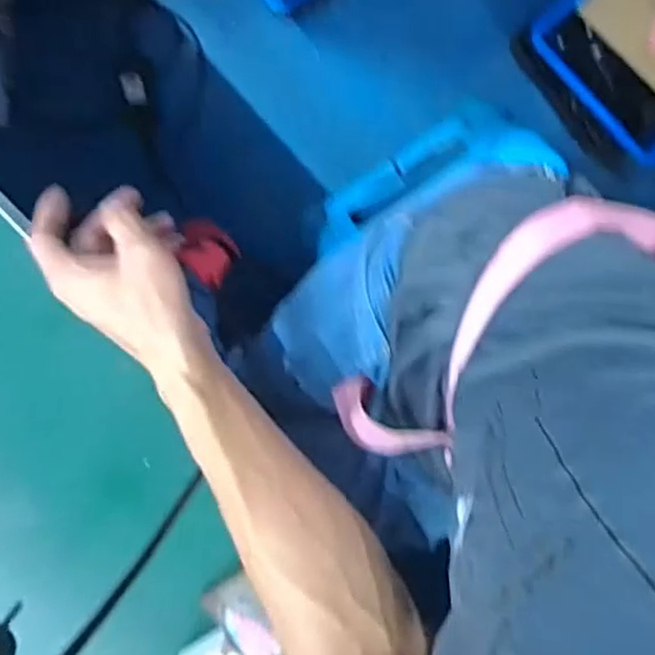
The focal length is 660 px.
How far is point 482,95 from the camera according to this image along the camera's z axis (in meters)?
1.122

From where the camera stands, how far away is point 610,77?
935mm

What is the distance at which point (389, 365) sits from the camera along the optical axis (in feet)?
1.763

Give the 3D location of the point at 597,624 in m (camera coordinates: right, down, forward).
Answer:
(0.079, 0.084, 0.194)

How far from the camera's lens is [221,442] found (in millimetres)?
406

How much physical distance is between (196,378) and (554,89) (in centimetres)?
90.0

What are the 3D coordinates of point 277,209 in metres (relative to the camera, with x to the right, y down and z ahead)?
(-0.087, -0.228, 1.242)

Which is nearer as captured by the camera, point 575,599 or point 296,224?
point 575,599

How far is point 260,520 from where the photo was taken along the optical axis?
41.5cm

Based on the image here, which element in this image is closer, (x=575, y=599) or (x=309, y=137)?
(x=575, y=599)

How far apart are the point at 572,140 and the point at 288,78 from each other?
514mm

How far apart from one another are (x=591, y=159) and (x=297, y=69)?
1.742 feet

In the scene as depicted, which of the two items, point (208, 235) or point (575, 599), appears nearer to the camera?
point (575, 599)

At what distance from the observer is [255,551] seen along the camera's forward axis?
1.371 feet

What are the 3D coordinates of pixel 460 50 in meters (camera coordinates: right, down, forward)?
(0.237, -0.492, 1.098)

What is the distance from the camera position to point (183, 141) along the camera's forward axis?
1206 millimetres

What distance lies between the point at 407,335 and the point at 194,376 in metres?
0.185

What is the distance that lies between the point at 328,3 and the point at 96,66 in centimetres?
40.8

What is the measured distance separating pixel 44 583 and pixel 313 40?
908 mm

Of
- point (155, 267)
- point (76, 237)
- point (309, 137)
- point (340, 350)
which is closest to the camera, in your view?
point (155, 267)

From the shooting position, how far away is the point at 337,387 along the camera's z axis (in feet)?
1.814

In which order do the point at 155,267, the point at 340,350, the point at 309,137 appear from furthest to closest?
the point at 309,137
the point at 340,350
the point at 155,267

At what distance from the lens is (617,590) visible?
19.2cm
